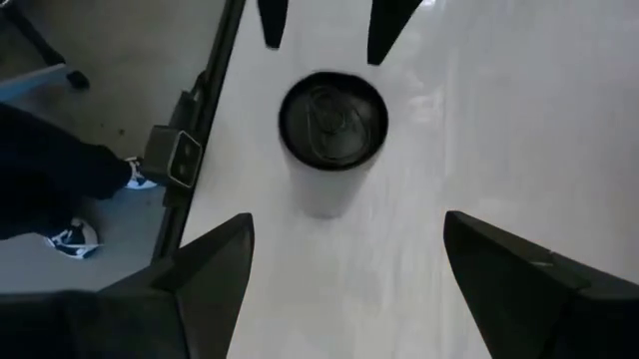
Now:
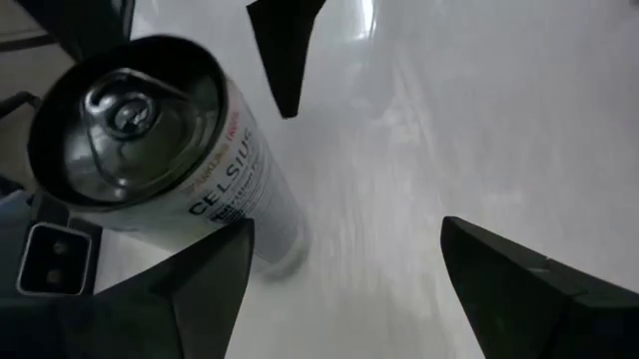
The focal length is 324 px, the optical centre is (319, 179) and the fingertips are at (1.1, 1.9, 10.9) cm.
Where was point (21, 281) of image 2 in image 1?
[170, 169]
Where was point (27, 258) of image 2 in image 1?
[175, 154]
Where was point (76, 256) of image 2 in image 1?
[193, 159]
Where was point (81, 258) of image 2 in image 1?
[194, 161]
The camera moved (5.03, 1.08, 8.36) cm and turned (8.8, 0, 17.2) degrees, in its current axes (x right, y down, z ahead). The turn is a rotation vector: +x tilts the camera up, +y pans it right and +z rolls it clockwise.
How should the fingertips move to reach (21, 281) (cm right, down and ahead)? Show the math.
Match in image 1: (170, 169)
Lens distortion: small
Without the rotation = (170, 169) rotated by (-8.8, 0, -17.2) degrees = (179, 264)
Parallax in x = 179 − 21 = 158 px
Pixels from centre = 179 − 319 = -140 px
Depth = (focal length × move right − pixels from centre × move ahead) ÷ parallax = (324 × 5.03 − (-140) × 8.36) ÷ 158 = (1629.72 − (-1170.4)) ÷ 158 = 2800.12 ÷ 158 = 17.7 cm
Right of the camera ≈ -16.5 cm
Down from the camera ≈ 5.7 cm
Offset = (right, down, depth) − fingertips = (-16.5, 5.7, 17.7) − (1.1, 1.9, 10.9) = (-17.6, 3.8, 6.8) cm
Between the fingers? no
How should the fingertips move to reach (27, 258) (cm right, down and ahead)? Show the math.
Match in image 1: (175, 154)
Lens distortion: small
Without the rotation = (175, 154) rotated by (-8.8, 0, -17.2) degrees = (180, 247)
Parallax in x = 180 − 27 = 153 px
Pixels from centre = 180 − 319 = -139 px
Depth = (focal length × move right − pixels from centre × move ahead) ÷ parallax = (324 × 5.03 − (-139) × 8.36) ÷ 153 = (1629.72 − (-1162.04)) ÷ 153 = 2791.76 ÷ 153 = 18.2 cm
Right of the camera ≈ -16.6 cm
Down from the camera ≈ 4.5 cm
Offset = (right, down, depth) − fingertips = (-16.6, 4.5, 18.2) − (1.1, 1.9, 10.9) = (-17.7, 2.6, 7.3) cm
Between the fingers? no
